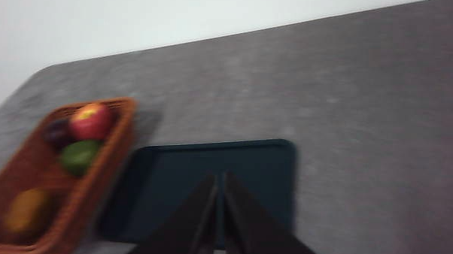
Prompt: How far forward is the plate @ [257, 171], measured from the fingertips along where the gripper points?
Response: Roughly 28.5 cm.

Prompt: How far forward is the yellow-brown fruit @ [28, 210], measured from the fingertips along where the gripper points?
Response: Roughly 27.1 cm.

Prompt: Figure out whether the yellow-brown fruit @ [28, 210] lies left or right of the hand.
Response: Left.

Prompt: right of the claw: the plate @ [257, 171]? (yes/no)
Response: Yes.

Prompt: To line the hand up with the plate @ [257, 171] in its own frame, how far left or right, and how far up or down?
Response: 5.2 cm to the right; 17.9 cm down.

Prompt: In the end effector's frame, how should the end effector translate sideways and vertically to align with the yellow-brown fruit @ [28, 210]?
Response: 25.6 cm to the left; 23.0 cm down.

